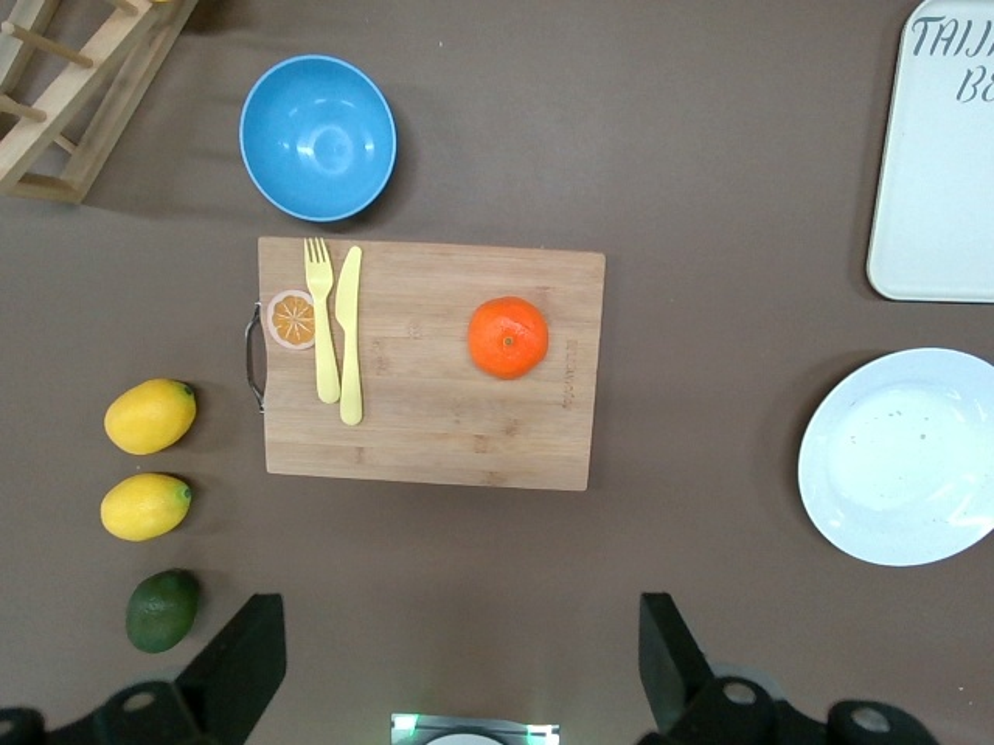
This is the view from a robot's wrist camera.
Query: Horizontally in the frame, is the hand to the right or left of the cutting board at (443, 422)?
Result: right
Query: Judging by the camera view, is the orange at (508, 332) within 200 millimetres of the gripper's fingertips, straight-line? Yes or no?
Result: No.
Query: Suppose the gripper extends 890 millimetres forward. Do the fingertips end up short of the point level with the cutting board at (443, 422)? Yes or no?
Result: No.
